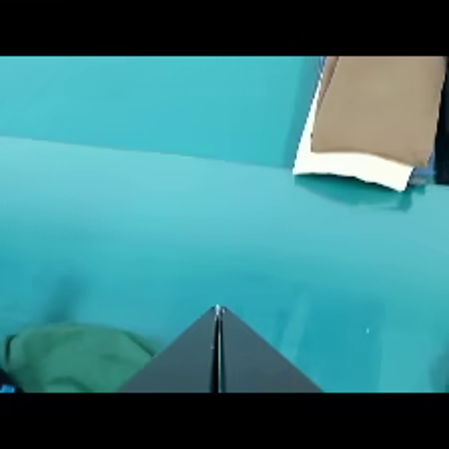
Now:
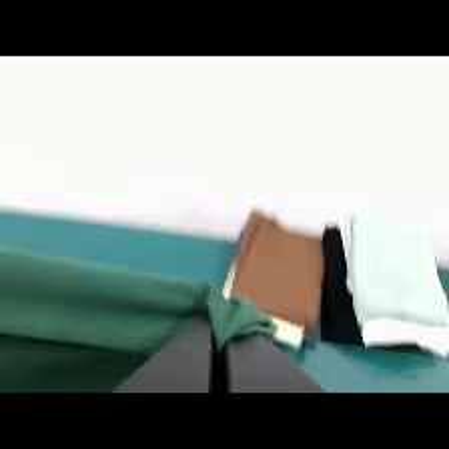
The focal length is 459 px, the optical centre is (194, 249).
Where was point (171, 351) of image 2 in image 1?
on the gripper
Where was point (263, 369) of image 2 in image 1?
on the gripper
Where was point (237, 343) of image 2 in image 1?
on the gripper
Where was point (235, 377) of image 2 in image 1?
on the gripper
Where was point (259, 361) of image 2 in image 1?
on the gripper
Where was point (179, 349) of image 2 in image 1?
on the gripper
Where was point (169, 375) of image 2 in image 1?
on the gripper
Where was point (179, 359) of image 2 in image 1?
on the gripper
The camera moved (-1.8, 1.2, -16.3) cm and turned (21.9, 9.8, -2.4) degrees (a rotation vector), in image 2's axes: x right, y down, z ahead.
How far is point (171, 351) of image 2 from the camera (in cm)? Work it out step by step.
Same point in image 1: it moves with the camera, so can't triangulate
Depth ≈ 12.7 cm
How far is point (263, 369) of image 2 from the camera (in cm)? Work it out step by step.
Same point in image 1: it moves with the camera, so can't triangulate
Depth ≈ 11.5 cm
